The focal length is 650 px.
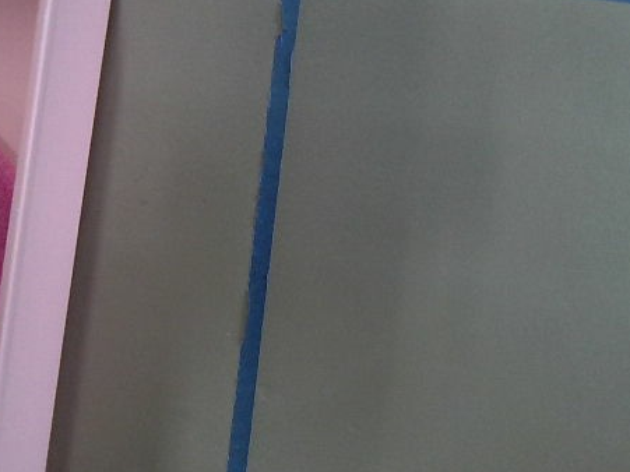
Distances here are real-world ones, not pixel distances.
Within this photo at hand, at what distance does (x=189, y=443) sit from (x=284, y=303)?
87 millimetres

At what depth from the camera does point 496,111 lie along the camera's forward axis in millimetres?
342

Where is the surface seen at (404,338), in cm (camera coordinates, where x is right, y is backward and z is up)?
(4.7, -34.0, -5.4)

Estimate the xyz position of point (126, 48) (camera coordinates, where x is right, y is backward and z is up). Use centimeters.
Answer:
(-9.7, -32.9, 9.6)

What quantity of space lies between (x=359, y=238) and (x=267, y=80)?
95 mm

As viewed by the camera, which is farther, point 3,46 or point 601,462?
point 601,462

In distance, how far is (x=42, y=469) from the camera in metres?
0.318

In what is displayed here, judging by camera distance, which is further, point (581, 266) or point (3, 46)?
point (581, 266)

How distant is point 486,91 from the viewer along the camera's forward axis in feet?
1.122

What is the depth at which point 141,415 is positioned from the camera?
0.330 meters

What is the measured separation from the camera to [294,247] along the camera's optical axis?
0.335 meters

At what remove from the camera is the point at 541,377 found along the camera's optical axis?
345mm

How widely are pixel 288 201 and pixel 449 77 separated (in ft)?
0.349

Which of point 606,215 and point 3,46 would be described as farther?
point 606,215

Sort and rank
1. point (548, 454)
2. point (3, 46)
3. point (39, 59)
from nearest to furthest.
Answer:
point (39, 59)
point (3, 46)
point (548, 454)

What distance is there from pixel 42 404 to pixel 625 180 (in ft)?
1.034

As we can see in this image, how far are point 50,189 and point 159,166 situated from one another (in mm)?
76

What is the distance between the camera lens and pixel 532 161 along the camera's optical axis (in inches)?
13.54

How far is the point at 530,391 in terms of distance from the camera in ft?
1.129

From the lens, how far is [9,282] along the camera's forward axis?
22.4 cm

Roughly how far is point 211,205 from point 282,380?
98 mm

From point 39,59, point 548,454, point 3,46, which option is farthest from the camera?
point 548,454

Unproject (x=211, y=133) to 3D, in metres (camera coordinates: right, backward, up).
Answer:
(-0.053, -0.332, 0.053)
